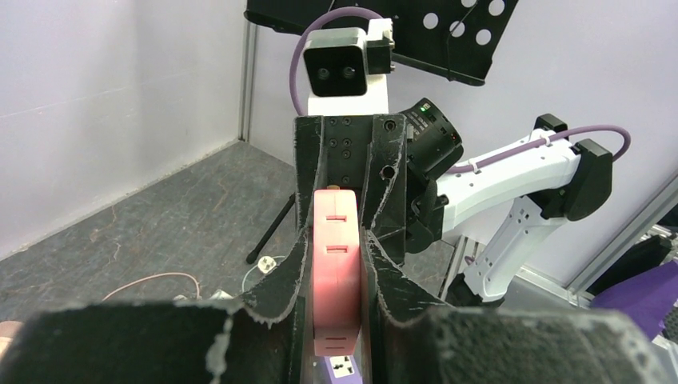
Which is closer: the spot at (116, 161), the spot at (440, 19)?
spot at (440, 19)
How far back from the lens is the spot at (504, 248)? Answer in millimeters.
535
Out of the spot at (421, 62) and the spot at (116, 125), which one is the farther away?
spot at (116, 125)
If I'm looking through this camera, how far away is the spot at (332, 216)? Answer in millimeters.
129
